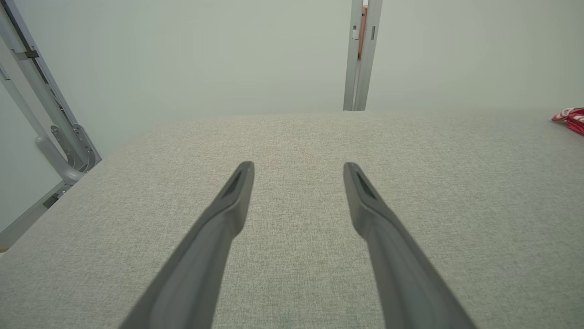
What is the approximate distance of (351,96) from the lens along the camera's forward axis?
756 millimetres

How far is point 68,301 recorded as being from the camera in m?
0.18

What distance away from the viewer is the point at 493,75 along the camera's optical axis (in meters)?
0.70

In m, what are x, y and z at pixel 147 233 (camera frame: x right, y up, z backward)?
(-0.150, -0.080, -0.228)

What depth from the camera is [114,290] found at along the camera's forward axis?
184 mm

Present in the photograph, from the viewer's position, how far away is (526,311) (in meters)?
0.16

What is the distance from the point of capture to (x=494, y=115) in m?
0.43

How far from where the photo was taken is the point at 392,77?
2.340 feet

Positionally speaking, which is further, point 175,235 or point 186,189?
point 186,189

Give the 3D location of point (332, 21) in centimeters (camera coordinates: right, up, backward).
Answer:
(11.8, 38.8, -63.4)

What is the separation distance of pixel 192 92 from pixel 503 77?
103.5 centimetres

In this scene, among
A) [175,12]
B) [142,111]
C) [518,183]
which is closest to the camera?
[518,183]

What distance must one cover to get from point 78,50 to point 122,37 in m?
0.16

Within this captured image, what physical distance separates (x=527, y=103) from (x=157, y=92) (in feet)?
4.24

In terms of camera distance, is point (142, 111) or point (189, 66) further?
point (142, 111)

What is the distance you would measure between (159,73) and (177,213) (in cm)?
64.0

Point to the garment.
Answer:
(570, 119)

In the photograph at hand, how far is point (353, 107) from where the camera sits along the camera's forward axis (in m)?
0.78
